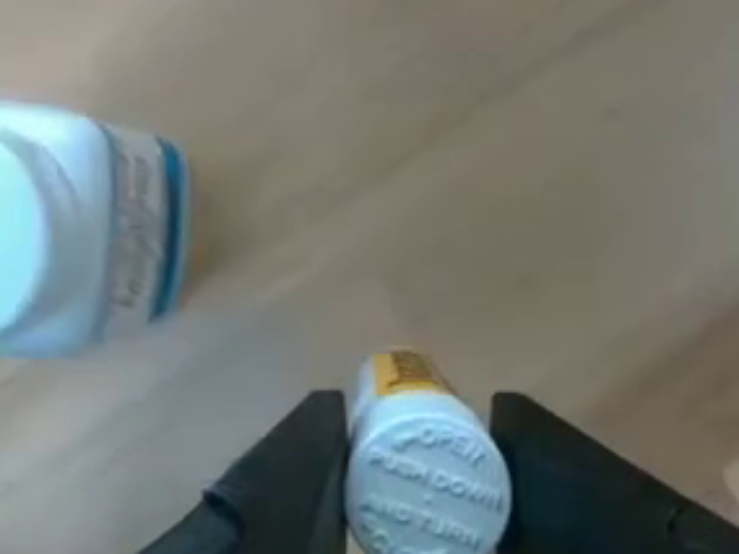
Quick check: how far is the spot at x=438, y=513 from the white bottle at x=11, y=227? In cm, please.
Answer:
Straight line: 9.5 cm.
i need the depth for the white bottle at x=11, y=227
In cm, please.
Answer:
Maybe 14.4 cm.
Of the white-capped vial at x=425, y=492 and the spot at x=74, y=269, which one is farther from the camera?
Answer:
the spot at x=74, y=269
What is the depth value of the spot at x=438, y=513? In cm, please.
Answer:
It's 8.8 cm away.
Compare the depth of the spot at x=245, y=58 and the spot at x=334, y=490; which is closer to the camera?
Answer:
Going with the spot at x=334, y=490.
